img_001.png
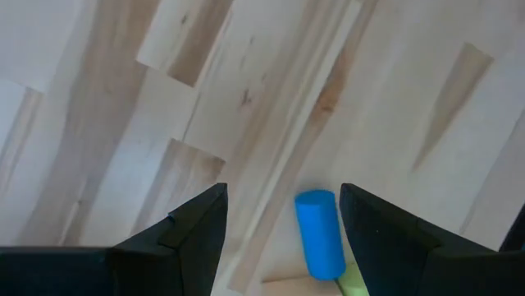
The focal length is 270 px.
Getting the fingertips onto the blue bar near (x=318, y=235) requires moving 3.2 centimetres right, 7.6 centimetres down and 7.5 centimetres forward.
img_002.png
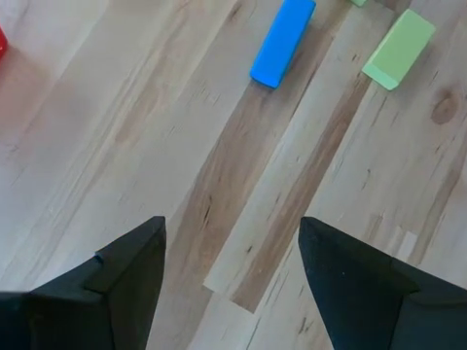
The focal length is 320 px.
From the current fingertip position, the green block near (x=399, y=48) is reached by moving 14.3 centimetres right, 6.8 centimetres up and 17.8 centimetres forward.
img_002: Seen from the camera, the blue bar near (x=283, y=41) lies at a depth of 24.9 centimetres.
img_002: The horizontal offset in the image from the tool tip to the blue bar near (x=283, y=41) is 4.8 centimetres right.
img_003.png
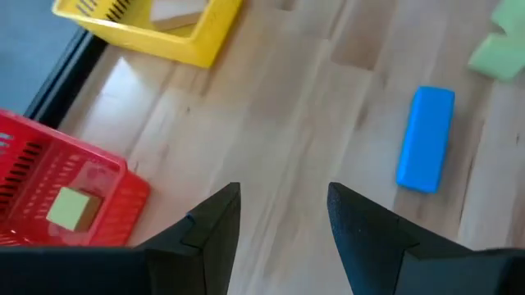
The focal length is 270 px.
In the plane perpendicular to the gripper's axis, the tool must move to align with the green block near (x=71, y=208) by 17.3 centimetres left and 6.7 centimetres down.
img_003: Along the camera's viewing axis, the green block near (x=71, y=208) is 22.1 centimetres out.
